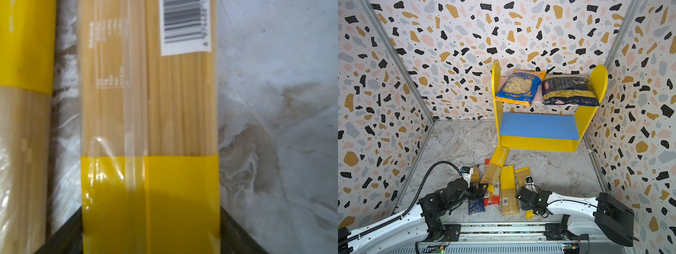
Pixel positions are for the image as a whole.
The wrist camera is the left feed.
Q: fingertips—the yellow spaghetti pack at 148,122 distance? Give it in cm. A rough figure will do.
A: 6
